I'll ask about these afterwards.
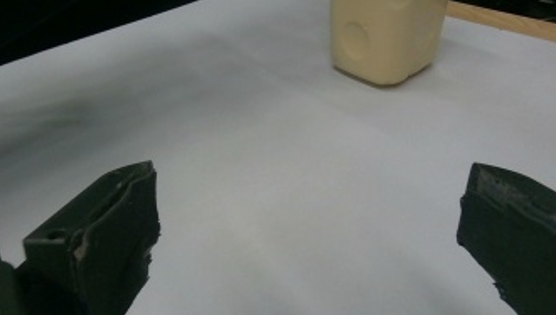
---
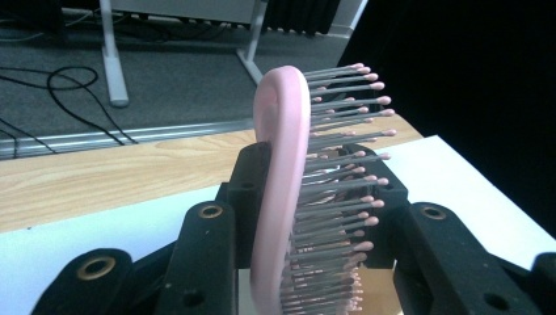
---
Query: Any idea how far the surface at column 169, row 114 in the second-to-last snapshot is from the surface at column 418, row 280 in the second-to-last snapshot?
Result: 25.1 centimeters
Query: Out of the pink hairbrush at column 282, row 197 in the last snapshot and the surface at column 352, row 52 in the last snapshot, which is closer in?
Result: The pink hairbrush at column 282, row 197 in the last snapshot
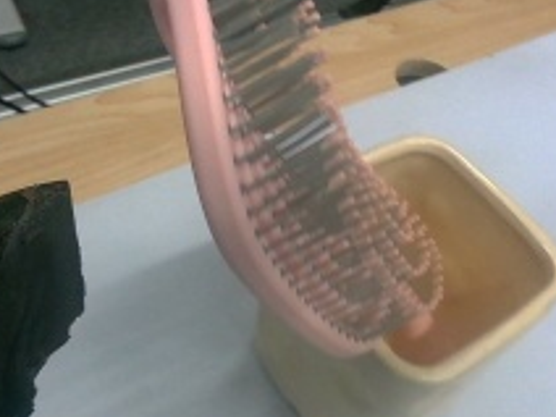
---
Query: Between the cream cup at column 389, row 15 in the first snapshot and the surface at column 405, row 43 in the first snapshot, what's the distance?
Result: 2.9 centimeters
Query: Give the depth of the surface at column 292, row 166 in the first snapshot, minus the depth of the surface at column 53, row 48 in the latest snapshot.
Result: -101.0 centimeters
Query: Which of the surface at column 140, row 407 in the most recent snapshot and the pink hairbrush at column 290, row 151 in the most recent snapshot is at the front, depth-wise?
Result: The pink hairbrush at column 290, row 151 in the most recent snapshot
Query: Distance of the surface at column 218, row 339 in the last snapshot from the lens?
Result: 27.9 centimeters
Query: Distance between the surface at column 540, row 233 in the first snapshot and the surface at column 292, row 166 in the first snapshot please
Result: 20.7 centimeters
